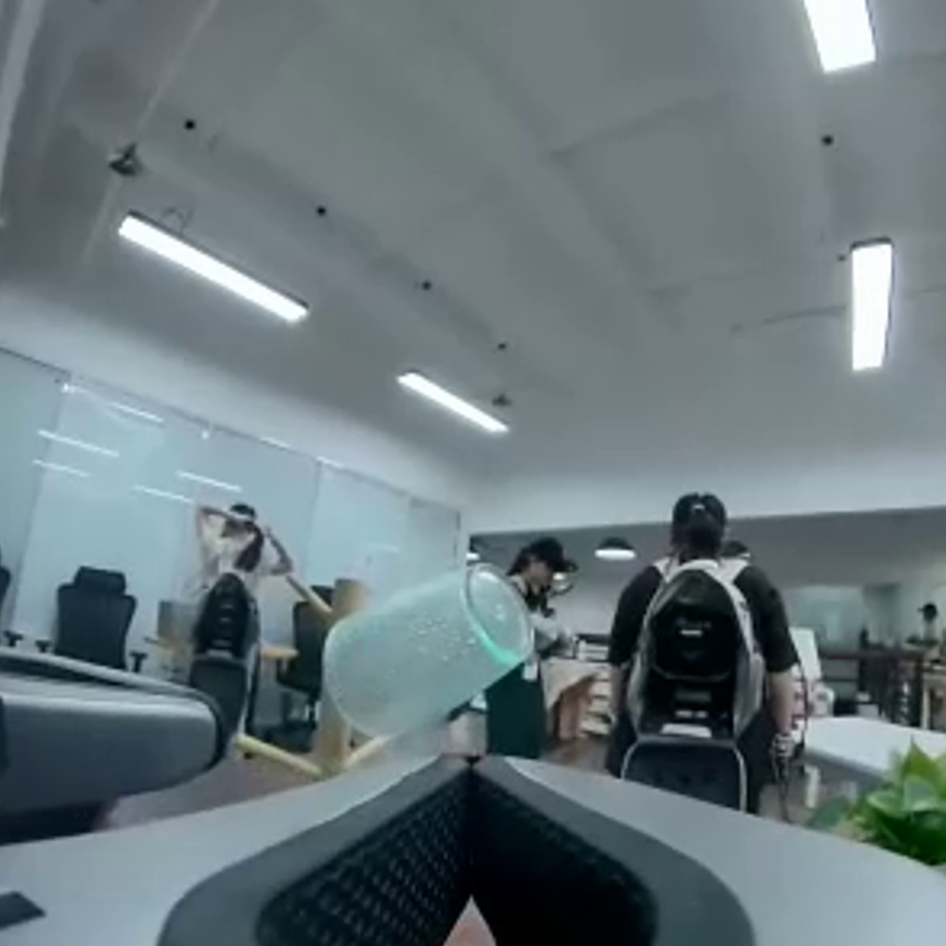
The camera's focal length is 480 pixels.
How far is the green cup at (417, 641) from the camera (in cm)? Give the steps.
Actual size ≈ 6.8 cm
Edges: (395, 593), (451, 712)
Size in pixels = √((451 − 395)² + (712 − 593)²) = 132 px
Distance from the camera = focal length × actual size ÷ size in pixels = 480 × 6.8 ÷ 132 = 24.7 cm
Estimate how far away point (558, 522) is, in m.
5.10
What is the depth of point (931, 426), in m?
3.18
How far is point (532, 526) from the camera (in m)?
5.26
